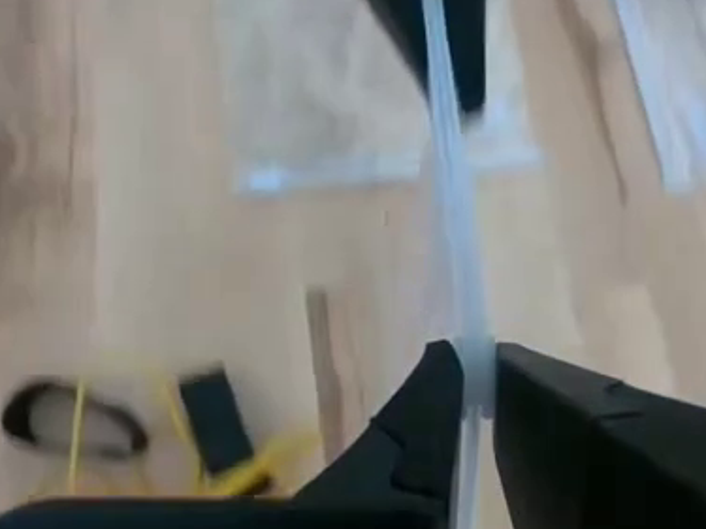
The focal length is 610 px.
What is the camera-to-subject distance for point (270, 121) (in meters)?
0.313

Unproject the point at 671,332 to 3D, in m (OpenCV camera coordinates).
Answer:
(0.164, 0.035, 0.300)

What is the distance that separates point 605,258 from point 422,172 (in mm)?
106

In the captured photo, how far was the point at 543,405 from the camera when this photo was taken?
0.247 feet

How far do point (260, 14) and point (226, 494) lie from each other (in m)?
0.241

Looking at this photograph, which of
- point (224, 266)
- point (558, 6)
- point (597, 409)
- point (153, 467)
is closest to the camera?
point (597, 409)

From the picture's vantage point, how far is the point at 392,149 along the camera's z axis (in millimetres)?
314

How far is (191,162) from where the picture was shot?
0.992 ft

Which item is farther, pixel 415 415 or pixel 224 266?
pixel 224 266

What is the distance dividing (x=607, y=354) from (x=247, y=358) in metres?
0.174

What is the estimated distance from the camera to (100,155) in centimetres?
30.0

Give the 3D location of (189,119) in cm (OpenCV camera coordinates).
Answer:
(-8.0, -7.2, 30.9)

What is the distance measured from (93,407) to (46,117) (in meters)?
0.141

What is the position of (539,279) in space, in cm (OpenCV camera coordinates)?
(9.4, 0.8, 30.1)

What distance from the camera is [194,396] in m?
0.260

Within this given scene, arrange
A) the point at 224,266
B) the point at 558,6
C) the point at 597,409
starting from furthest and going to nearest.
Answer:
the point at 558,6 → the point at 224,266 → the point at 597,409

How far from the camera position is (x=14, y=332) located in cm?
27.2

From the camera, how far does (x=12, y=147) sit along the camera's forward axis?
0.297 m

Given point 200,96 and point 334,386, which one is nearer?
point 334,386

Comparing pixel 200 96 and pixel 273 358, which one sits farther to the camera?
pixel 200 96

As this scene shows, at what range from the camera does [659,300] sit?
11.99 inches

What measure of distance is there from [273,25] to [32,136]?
131 millimetres

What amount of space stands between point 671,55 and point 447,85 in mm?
308
